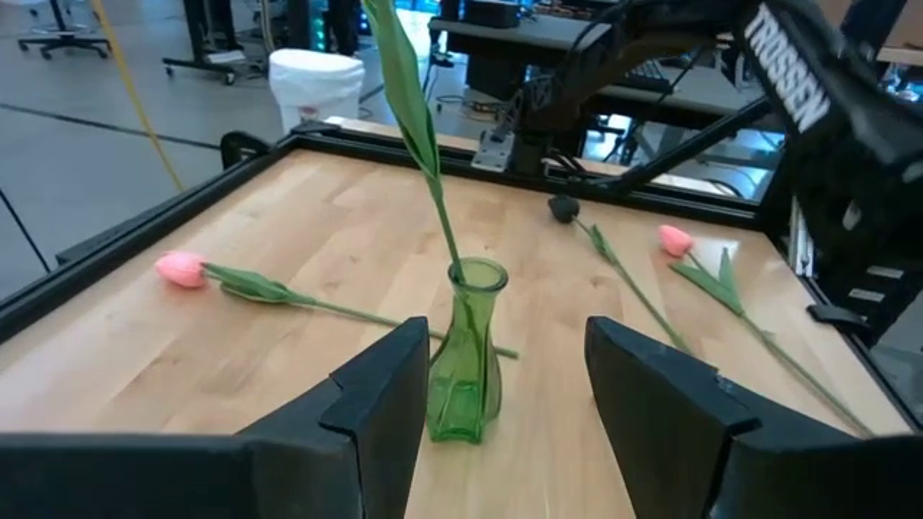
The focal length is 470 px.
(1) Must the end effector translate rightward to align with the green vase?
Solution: no
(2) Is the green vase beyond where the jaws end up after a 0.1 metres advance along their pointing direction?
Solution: yes
